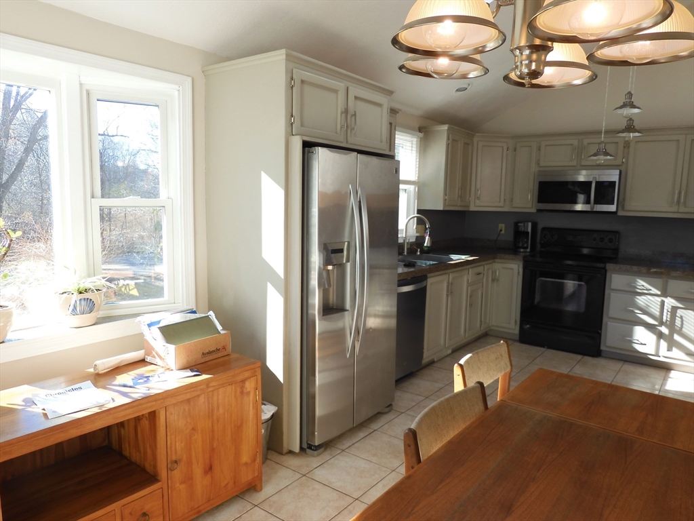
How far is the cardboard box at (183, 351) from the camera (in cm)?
240.3
